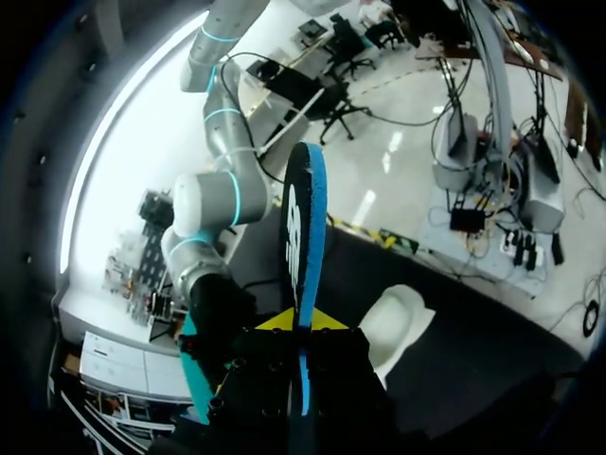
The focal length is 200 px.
Where along the depth axis is pixel (355,230), counting from the camera? Report lengths in m. Answer in JSON. Answer: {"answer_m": 1.38}
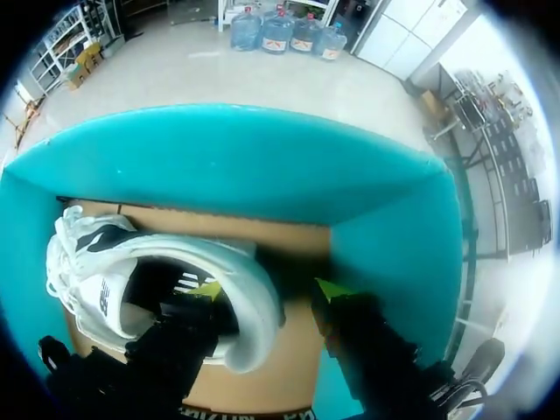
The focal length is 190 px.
Where along the depth axis is pixel (407,170), counting from the camera? Report lengths in m. Answer in JSON. Answer: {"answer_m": 0.07}
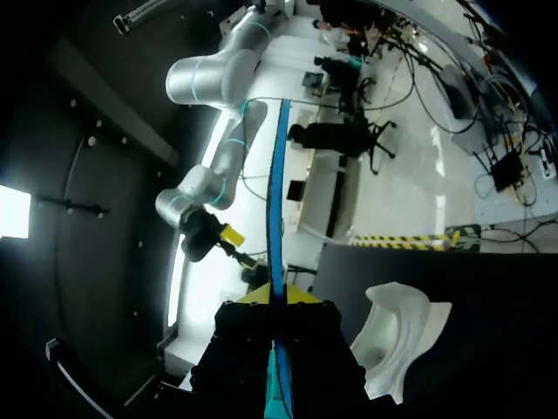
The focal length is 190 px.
Where along the depth axis is pixel (135,261), counting from the camera? Report lengths in m. Answer in JSON. Answer: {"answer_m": 2.43}
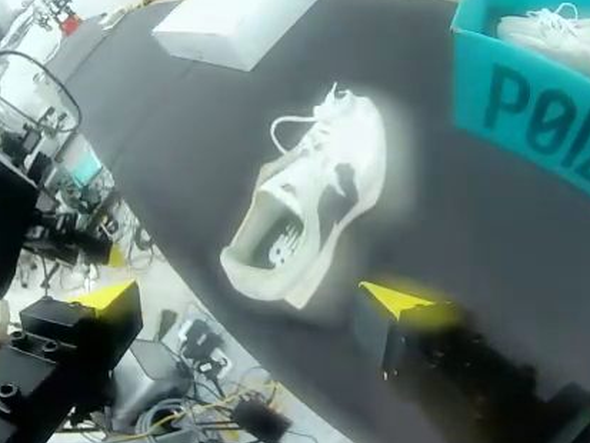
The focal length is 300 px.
Where along the depth axis is pixel (462,82), counting from the camera? Report lengths in m. Answer in JSON. Answer: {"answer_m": 0.28}
